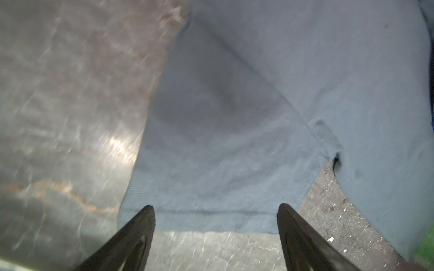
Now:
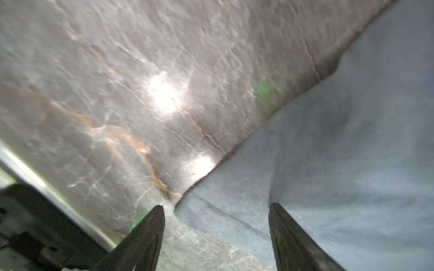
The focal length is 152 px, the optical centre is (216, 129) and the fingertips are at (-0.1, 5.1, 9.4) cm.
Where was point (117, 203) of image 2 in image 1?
[62, 241]
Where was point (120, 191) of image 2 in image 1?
[60, 230]
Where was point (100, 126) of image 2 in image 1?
[26, 186]
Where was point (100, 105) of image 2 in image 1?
[21, 172]
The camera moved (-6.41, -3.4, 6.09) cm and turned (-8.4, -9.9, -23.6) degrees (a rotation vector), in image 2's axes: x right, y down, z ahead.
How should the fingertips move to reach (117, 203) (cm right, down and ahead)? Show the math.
Same point in image 1: (62, 241)
Lens distortion: small
With the camera's turn undone = (62, 241) rotated by (8.4, 9.9, 23.6) degrees = (94, 147)
Parallax in y = 147 - 203 = -56 px
Pixels from centre = 147 - 129 = 18 px
Depth = (focal length * move down - pixels from centre * move ahead) / parallax = (152 * (-3.4) - 18 * 6.09) / (-56) = (-516.8 - 109.62) / (-56) = -626.42 / (-56) = 11.2 cm
Right of the camera: about -7.3 cm
Down from the camera: about 5.1 cm
From the fingertips = (right, down, depth) - fingertips = (-7.3, 5.1, 11.2) - (-0.1, 5.1, 9.4) = (-7.2, 0.0, 1.8) cm
Between the fingers? no
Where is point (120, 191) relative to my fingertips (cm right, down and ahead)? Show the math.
Same point in image 1: (60, 230)
Lens distortion: small, but non-square pixels can throw off triangulation
Depth by eye: about 10.1 cm
Right of the camera: about -6.4 cm
Down from the camera: about 3.9 cm
From the fingertips = (right, down, depth) - fingertips = (-6.4, 3.9, 10.1) - (-0.1, 5.1, 9.4) = (-6.3, -1.2, 0.7) cm
Between the fingers? no
